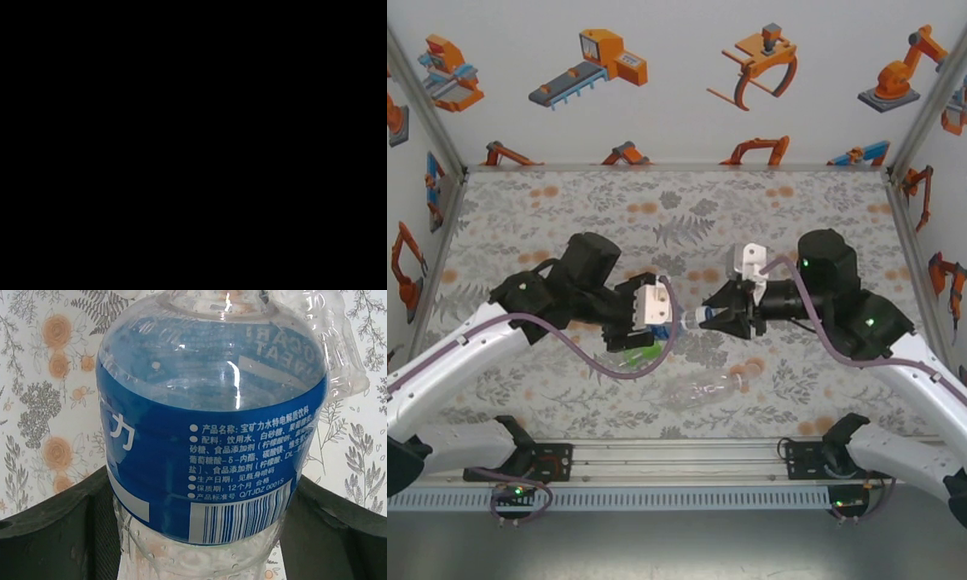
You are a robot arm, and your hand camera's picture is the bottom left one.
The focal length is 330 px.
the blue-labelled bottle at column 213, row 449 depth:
6.7 centimeters
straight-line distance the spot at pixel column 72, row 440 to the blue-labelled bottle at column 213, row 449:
35.7 centimeters
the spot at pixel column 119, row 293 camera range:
36.0 centimeters
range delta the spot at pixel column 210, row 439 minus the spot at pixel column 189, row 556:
-2.4 centimeters
